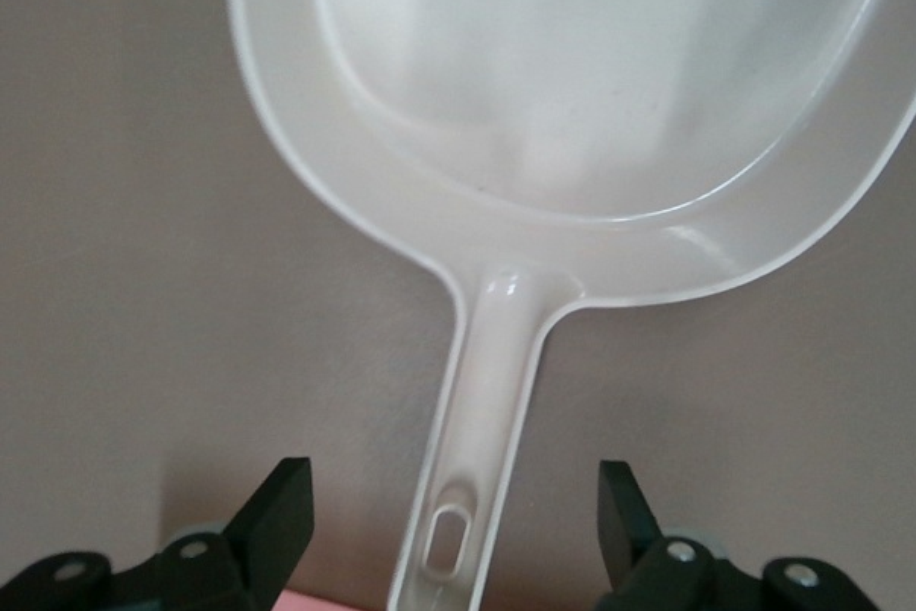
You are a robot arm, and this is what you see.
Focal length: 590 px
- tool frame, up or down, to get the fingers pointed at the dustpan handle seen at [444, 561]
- down
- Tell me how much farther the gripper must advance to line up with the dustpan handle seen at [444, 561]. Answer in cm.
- 7.3 centimetres
